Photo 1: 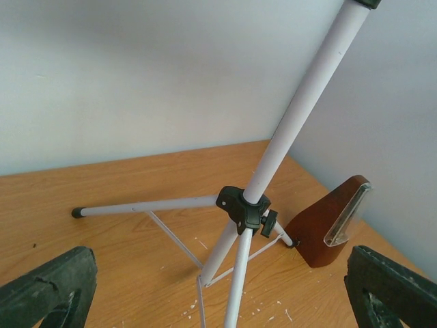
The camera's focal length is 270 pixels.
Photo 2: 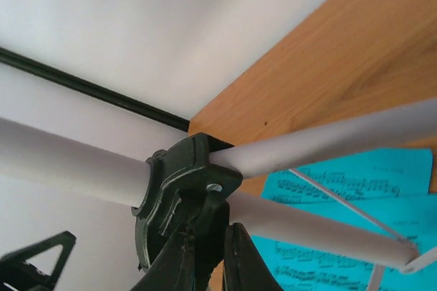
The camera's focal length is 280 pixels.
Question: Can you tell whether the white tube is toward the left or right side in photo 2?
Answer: left

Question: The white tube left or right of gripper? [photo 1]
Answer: right

